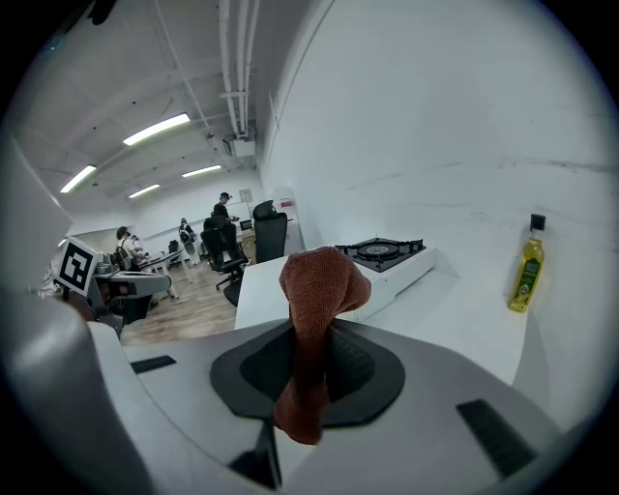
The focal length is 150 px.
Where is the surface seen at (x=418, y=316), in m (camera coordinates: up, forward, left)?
(-0.147, 0.255, -0.229)

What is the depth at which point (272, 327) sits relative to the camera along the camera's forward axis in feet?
0.272

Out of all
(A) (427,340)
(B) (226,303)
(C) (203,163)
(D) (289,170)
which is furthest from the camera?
(C) (203,163)

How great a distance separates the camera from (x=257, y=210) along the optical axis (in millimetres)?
1385

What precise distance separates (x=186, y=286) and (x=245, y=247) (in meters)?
1.689

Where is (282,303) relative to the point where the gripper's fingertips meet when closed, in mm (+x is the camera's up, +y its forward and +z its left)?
(-108, 301, 76)

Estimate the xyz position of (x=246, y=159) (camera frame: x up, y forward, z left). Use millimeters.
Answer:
(2838, 4014, 2072)

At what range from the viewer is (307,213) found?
1.429 m

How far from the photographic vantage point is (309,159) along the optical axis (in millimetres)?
1050

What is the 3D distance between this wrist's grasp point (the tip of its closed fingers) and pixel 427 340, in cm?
26.3

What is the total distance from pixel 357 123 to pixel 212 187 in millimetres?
5216

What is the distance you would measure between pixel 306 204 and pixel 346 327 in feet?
4.605

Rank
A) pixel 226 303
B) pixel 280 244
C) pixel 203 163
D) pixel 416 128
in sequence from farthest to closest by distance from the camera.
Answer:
1. pixel 203 163
2. pixel 226 303
3. pixel 280 244
4. pixel 416 128

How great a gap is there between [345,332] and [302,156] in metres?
1.403

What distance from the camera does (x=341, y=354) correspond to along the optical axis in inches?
2.87

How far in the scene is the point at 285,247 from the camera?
5.882 feet

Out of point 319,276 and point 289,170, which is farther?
point 289,170

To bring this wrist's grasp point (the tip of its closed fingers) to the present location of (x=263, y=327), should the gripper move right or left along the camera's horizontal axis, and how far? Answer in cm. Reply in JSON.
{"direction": "left", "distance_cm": 2.2}

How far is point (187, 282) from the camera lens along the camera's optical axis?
2.839 m

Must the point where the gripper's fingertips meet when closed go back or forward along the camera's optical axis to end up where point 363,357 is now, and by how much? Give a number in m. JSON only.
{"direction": "back", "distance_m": 0.047}

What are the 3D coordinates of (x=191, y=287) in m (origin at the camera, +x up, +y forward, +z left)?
(-0.851, 2.572, 2.558)

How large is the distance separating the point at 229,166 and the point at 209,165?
656mm

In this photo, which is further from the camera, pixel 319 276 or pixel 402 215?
pixel 402 215

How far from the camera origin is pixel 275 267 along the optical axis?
70.9 centimetres

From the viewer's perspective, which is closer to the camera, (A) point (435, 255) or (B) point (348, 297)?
(B) point (348, 297)

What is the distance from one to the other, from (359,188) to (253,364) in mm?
732

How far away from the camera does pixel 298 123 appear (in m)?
1.045
